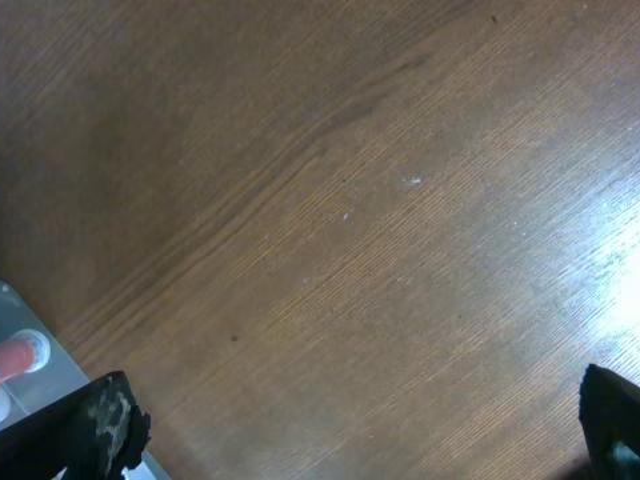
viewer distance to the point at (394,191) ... 31 cm
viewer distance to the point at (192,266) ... 34 cm
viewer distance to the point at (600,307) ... 30 cm
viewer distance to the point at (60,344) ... 36 cm
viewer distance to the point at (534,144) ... 30 cm
